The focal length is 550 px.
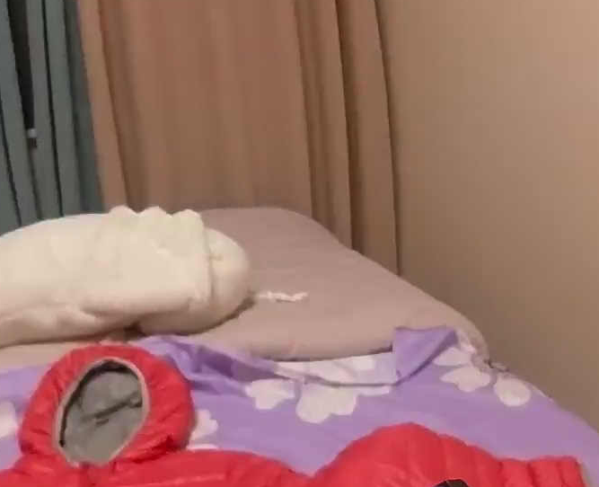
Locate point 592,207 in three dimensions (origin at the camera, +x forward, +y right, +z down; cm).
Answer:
(105.4, 61.5, -9.4)

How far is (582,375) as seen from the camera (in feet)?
3.66

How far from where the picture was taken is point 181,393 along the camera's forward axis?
711 millimetres

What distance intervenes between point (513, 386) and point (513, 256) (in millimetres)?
649

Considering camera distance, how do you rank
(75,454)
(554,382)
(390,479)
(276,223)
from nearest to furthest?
(390,479) < (75,454) < (554,382) < (276,223)

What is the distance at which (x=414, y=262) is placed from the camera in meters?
1.80

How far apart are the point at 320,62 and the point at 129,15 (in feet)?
1.93

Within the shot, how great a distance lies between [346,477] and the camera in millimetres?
490

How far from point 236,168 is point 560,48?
37.90 inches

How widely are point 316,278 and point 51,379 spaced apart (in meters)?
0.55

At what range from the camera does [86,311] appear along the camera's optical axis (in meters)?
0.81

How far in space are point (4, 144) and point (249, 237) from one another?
72.8 cm

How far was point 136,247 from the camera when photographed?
872 mm

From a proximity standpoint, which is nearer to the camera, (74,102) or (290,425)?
(290,425)

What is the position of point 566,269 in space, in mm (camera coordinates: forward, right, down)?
(1156, 604, 38)

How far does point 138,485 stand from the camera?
0.54 metres

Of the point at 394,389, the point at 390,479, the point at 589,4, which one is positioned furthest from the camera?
the point at 589,4

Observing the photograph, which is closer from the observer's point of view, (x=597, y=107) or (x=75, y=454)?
(x=75, y=454)

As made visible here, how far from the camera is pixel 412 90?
5.439 feet

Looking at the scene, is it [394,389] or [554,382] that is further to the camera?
[554,382]

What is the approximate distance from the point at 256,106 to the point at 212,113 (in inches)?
5.26

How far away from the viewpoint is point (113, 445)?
636mm

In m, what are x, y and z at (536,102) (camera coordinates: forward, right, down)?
(1.162, 0.544, -0.327)
